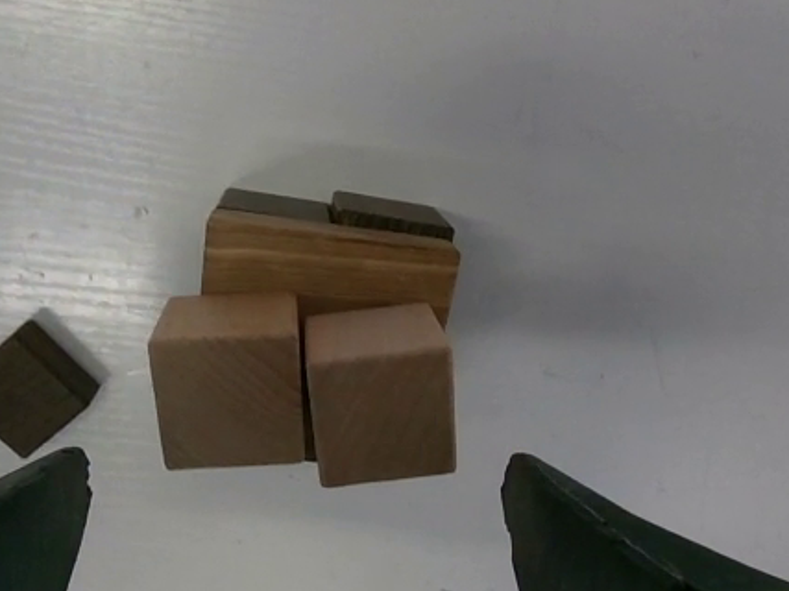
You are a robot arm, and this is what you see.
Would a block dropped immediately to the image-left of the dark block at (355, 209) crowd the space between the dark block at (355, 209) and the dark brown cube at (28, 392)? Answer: yes
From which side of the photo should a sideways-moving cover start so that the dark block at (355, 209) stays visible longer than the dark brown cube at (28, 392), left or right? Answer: left
